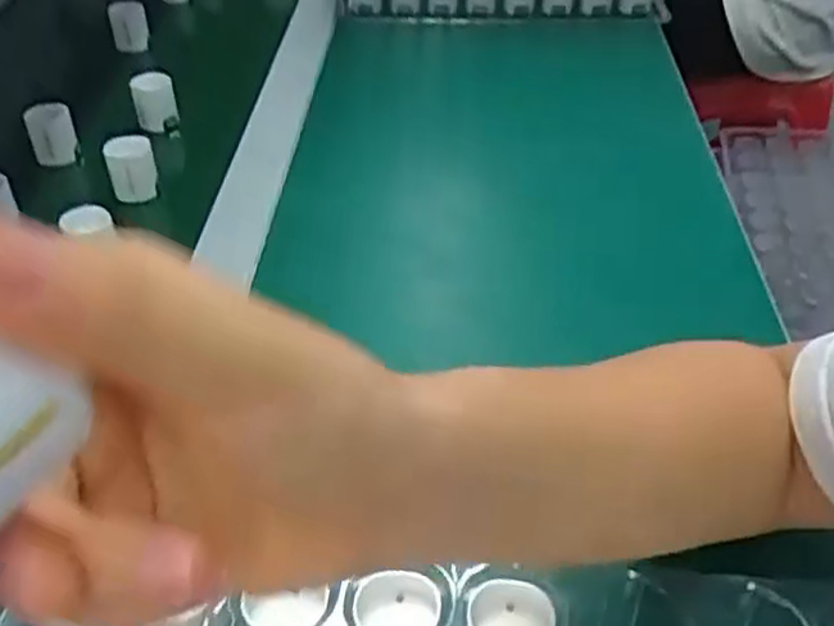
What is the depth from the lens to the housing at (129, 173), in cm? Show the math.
Opposite edges: (123, 135), (140, 203)
Actual span across the view ~ 4.8 cm
Span in pixels = sqrt((140 - 123)**2 + (203 - 135)**2) = 70 px
Focal length ~ 880 px
Depth = focal length * actual span / span in pixels = 880 * 4.8 / 70 = 60.3 cm
